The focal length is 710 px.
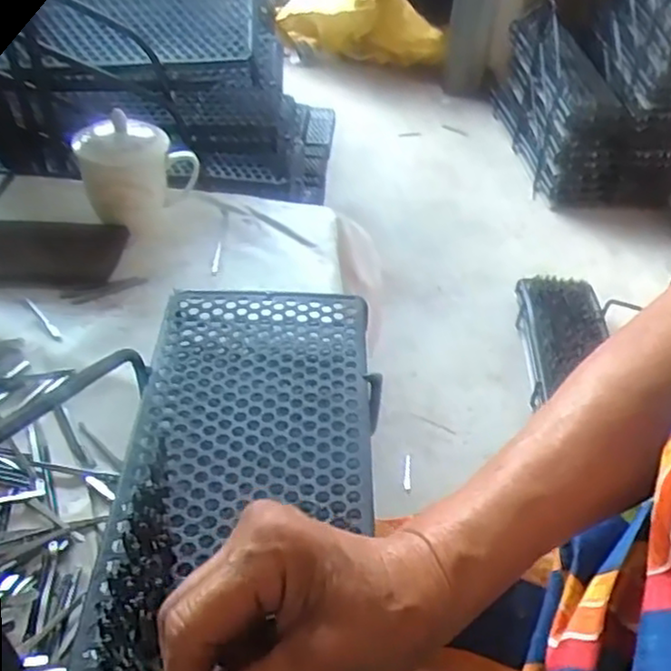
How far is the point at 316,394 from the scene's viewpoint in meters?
0.467

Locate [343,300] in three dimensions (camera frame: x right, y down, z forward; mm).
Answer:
(6, -27, 542)

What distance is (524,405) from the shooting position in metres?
1.355

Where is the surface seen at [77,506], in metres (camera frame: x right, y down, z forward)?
(-0.172, 0.114, 0.475)

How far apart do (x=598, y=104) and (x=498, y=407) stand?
90.9cm

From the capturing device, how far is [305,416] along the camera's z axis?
45.3cm

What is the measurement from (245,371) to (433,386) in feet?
3.037

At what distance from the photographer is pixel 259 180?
0.898 meters

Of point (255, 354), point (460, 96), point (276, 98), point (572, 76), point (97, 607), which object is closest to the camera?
point (97, 607)

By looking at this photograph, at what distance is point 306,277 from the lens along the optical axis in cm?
67.8

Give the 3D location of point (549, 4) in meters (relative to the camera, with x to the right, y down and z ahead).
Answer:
(0.598, -0.922, 1.985)

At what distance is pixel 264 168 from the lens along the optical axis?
0.879 m

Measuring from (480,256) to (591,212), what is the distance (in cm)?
36.6

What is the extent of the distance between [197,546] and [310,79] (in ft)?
8.374

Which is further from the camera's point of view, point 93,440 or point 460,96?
point 460,96

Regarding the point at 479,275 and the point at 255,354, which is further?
the point at 479,275

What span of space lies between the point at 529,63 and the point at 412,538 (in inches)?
86.90

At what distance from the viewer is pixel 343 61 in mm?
2713

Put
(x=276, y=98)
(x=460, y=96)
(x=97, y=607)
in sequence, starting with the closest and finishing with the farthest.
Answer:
(x=97, y=607), (x=276, y=98), (x=460, y=96)

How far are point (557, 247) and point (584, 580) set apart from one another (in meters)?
1.480

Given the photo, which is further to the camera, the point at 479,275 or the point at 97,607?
the point at 479,275

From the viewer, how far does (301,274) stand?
68.4 cm

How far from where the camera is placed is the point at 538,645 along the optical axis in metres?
0.390
